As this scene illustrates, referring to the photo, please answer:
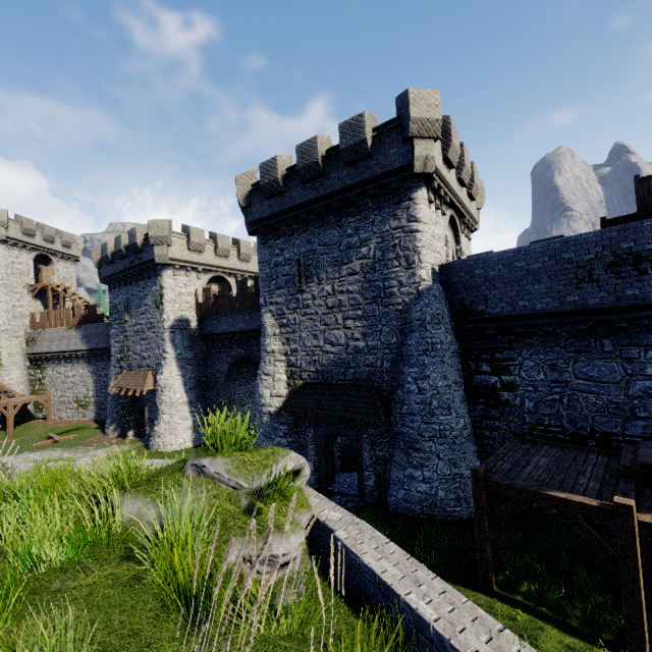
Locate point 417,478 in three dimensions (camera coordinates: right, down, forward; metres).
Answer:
(3.56, 5.95, 12.73)

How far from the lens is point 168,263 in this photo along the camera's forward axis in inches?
974

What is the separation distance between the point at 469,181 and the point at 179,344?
22.8 m

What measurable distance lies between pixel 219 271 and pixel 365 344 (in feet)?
60.9

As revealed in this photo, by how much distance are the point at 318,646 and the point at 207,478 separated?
2.60 m

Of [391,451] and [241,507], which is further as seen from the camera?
[391,451]

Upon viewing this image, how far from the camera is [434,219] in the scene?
48.3 feet

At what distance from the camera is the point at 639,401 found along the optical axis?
10.5 meters

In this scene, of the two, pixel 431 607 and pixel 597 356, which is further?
pixel 597 356

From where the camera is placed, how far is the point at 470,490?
12.4 meters

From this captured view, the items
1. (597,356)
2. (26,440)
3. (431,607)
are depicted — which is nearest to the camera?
(431,607)

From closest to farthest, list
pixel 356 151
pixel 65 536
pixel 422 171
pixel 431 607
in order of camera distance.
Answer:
pixel 431 607
pixel 65 536
pixel 422 171
pixel 356 151

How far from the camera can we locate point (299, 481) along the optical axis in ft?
19.0

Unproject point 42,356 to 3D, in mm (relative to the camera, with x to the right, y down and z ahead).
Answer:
(-31739, 3362, 36469)

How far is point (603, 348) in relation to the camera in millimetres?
11094

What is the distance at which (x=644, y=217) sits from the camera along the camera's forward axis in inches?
421

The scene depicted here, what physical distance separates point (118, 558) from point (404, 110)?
51.3ft

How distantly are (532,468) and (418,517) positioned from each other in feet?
16.7

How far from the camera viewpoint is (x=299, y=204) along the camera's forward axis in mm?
16500

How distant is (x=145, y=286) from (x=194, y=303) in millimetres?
4053

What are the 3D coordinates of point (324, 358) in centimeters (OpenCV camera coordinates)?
(-8, 161, 1634)

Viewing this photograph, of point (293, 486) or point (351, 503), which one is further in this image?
point (351, 503)

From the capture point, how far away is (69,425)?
32969 millimetres
